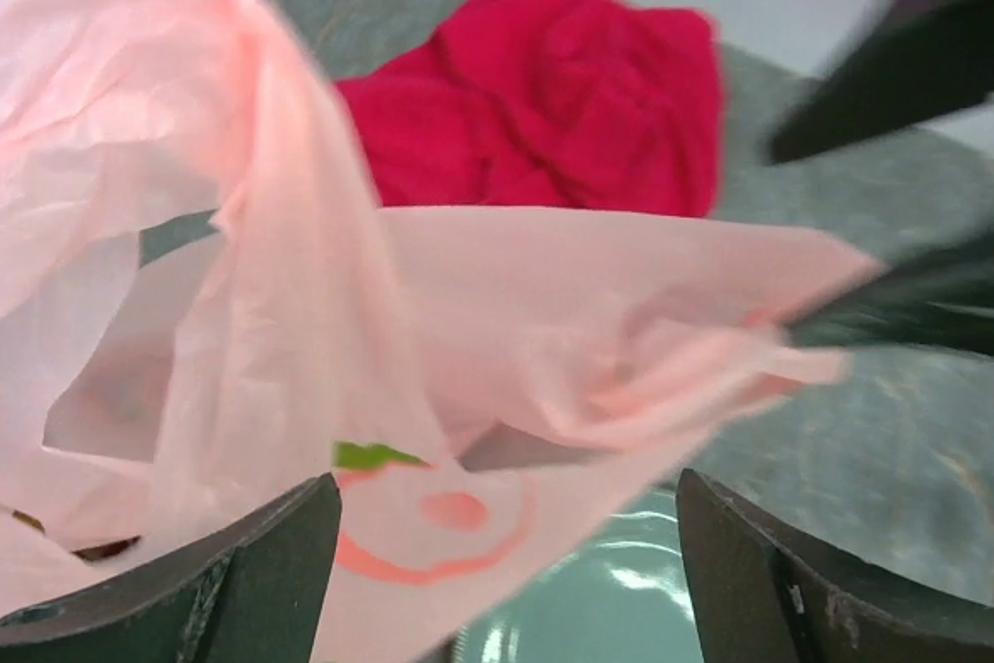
Q1. left shift needed to align gripper with the bag at (473,338)?
A1. Yes.

Q2. How far should I advance the hand so its fingertips are level with the bag at (473,338) in millimeters? Roughly is fine.
A2. 83 mm.

